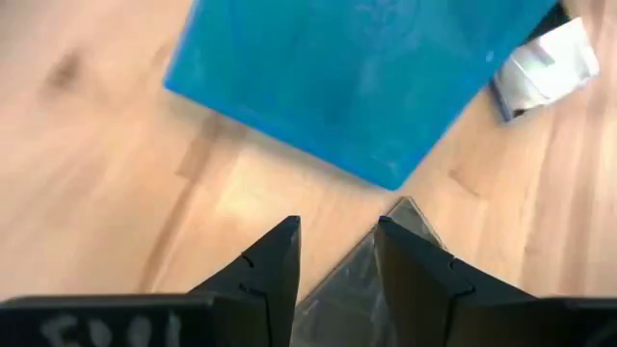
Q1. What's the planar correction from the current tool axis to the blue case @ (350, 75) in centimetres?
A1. right by 0.9 cm, then up by 5.0 cm

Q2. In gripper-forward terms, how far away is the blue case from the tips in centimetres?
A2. 6.5 cm

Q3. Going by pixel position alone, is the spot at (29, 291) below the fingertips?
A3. yes

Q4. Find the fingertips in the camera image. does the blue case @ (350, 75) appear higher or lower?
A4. higher

